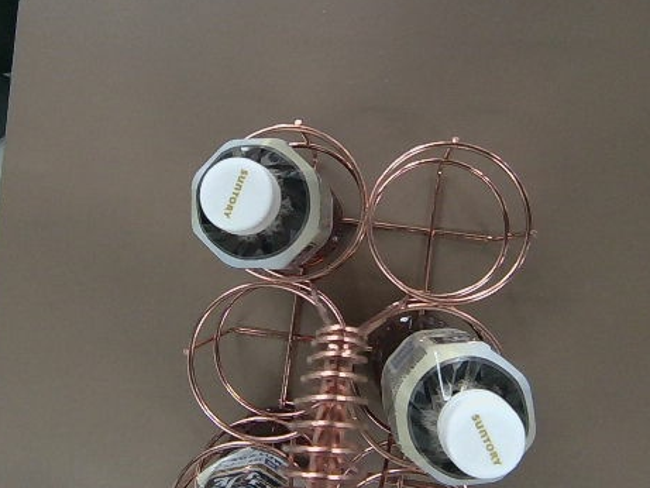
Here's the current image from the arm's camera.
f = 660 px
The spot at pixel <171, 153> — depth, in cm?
About 47.8cm.
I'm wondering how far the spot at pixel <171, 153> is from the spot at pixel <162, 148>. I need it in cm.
That's roughly 0.7cm.
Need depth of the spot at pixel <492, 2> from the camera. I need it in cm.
Looks like 46.5cm.
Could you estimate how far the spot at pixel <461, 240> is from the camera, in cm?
Close to 46.2cm.
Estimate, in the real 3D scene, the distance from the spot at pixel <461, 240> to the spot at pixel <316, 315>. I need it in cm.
Approximately 11.4cm.
